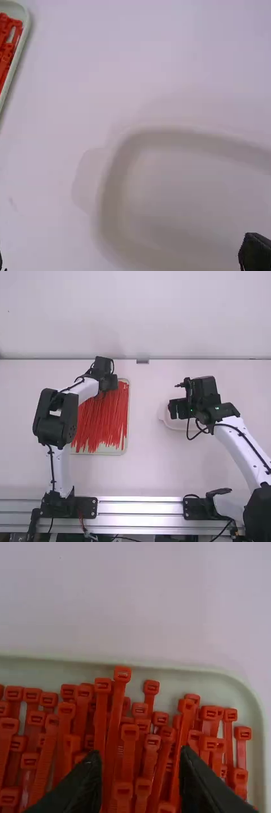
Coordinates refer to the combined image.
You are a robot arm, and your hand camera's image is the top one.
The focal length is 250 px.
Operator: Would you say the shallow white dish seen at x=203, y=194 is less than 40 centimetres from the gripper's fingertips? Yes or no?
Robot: Yes.
